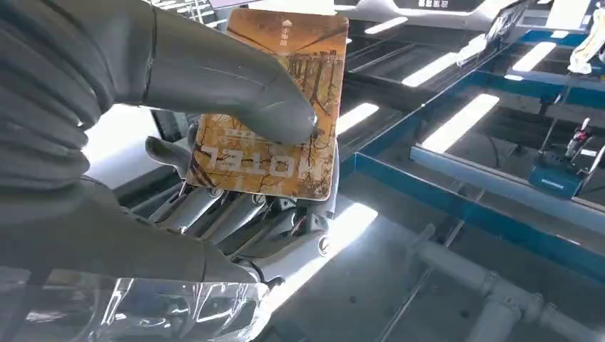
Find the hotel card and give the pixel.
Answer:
(285, 163)

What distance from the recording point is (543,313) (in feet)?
6.497

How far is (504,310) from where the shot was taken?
2055mm
